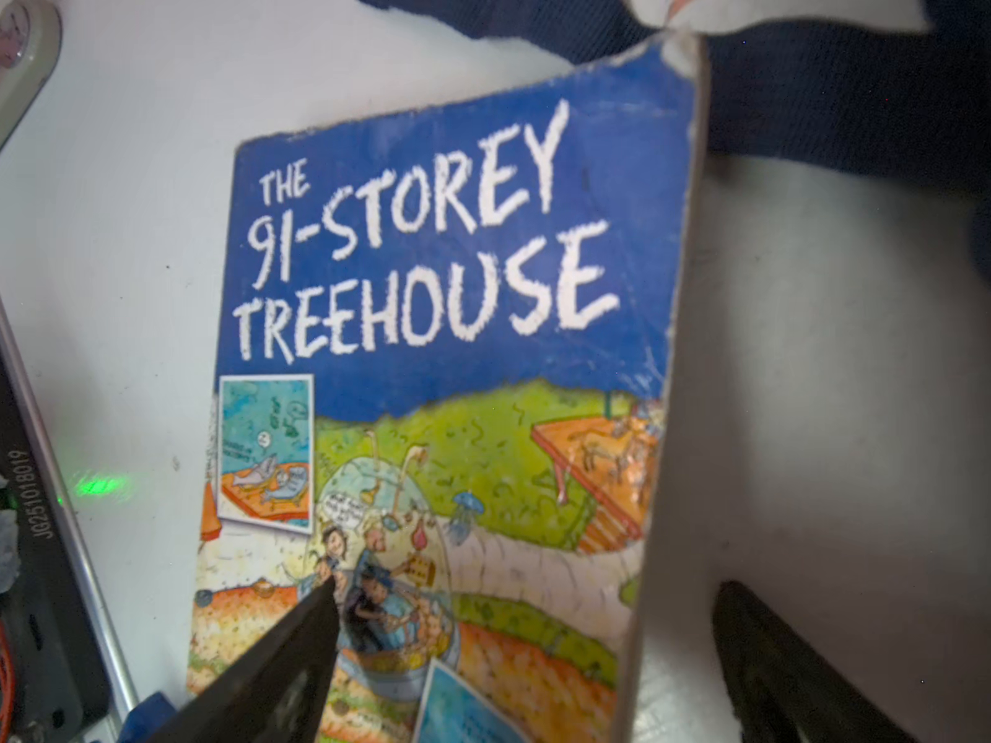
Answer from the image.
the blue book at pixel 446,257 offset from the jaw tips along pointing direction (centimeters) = 2.5
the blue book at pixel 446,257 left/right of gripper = left
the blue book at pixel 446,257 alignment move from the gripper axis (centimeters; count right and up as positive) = (-1.9, 6.9)
